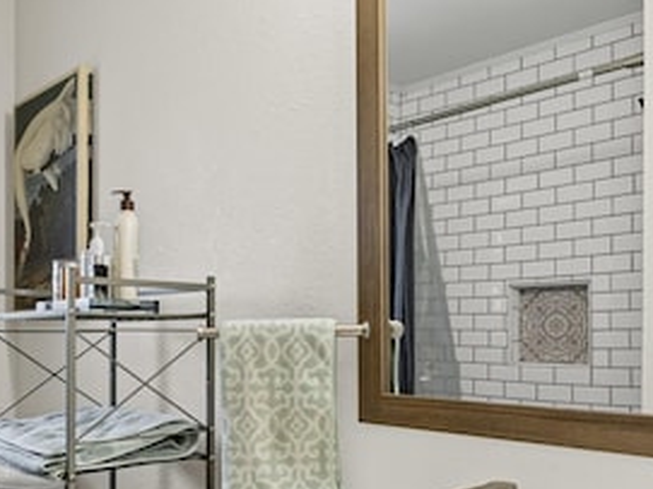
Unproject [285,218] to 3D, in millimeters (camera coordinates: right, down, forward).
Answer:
(-90, -51, 1557)

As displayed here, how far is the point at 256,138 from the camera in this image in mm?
1635

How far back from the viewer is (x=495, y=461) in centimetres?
119

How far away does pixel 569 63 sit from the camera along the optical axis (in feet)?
3.88

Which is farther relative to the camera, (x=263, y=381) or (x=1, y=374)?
(x=1, y=374)

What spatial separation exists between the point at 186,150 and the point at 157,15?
0.38m

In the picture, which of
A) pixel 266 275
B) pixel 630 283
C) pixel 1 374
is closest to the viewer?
pixel 630 283

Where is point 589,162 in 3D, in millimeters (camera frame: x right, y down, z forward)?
(364, -111, 1150)

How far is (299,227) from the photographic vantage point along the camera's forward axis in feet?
5.01

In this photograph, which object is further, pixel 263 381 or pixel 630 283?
pixel 263 381

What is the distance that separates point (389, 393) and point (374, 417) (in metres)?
0.05

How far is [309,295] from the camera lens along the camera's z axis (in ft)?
4.91

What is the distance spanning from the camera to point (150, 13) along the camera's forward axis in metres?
1.96

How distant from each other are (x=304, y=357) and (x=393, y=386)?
16cm

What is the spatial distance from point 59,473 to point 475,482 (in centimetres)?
76

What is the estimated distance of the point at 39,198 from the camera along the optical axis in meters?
2.30

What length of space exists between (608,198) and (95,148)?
4.85 feet

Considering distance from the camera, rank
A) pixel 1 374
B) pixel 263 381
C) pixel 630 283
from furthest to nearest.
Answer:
pixel 1 374 > pixel 263 381 > pixel 630 283

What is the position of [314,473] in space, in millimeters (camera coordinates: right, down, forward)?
(-24, 405, 1303)

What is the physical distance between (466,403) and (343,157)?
1.67 ft

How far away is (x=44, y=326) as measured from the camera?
224cm

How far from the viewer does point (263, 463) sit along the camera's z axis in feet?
4.25
